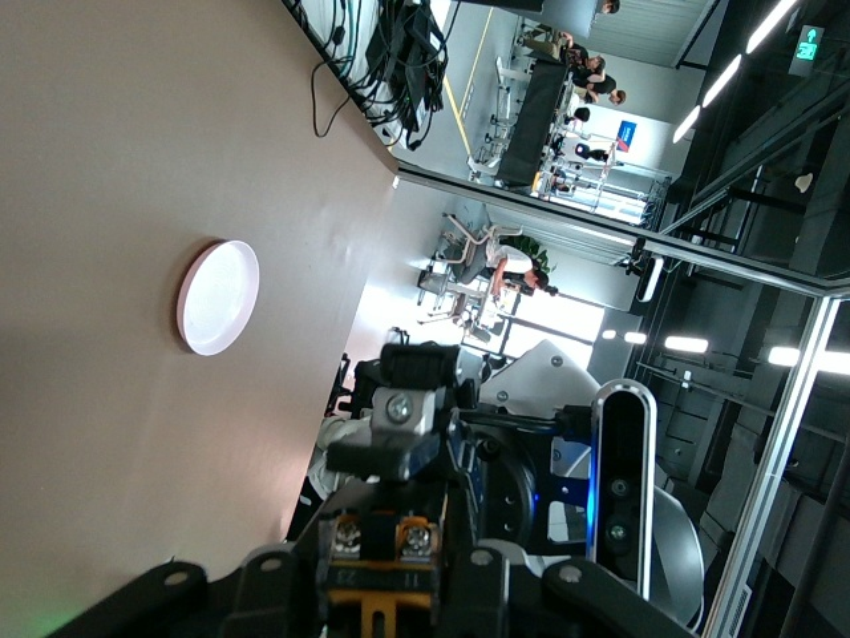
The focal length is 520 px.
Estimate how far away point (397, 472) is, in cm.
12.4
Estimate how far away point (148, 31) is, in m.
0.544
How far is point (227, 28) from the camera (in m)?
0.656
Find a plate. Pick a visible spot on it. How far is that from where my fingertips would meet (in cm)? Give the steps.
Where the fingertips would meet: pixel (396, 519), depth: about 16.4 cm
Plate: pixel (219, 289), depth: about 80.7 cm
Forward = object depth - fingertip depth = 80.7 - 16.4 = 64.3 cm
Right of the fingertips: about -31.9 cm
Down from the fingertips: about -11.8 cm
Total distance = sqrt(forward^2 + right^2 + down^2) = sqrt(64.3^2 + (-31.9)^2 + (-11.8)^2) = 72.7 cm
